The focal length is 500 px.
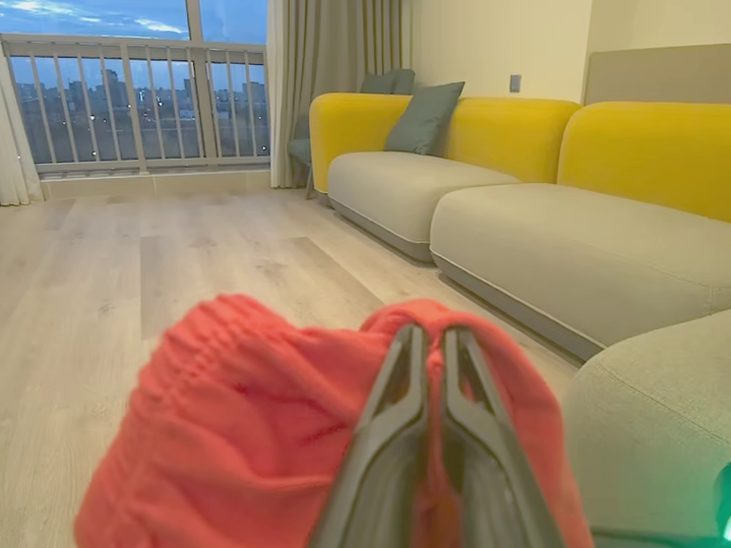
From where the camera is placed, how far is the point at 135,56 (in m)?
3.777

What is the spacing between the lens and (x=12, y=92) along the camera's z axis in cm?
315.0

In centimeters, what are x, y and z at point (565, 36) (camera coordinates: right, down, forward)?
(100.9, -122.0, 239.6)

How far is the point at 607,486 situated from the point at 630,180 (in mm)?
1414

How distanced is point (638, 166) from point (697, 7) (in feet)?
3.428

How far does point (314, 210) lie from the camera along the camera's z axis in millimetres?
3126

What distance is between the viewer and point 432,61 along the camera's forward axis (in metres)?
3.599

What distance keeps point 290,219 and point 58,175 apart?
5.691ft

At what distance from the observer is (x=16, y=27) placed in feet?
11.392

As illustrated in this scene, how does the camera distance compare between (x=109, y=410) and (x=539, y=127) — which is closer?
(x=109, y=410)

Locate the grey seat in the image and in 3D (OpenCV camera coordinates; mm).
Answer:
(676, 398), at (372, 151, 543)

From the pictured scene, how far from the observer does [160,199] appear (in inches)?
137.59

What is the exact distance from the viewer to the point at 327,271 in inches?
81.70

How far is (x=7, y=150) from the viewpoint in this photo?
3121 mm

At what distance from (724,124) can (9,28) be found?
4.097m

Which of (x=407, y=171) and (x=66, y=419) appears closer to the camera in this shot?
(x=66, y=419)

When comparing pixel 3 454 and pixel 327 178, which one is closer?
pixel 3 454

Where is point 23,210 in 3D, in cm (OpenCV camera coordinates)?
(-196.9, -36.6, 317.8)

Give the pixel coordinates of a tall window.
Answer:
(127, 29)
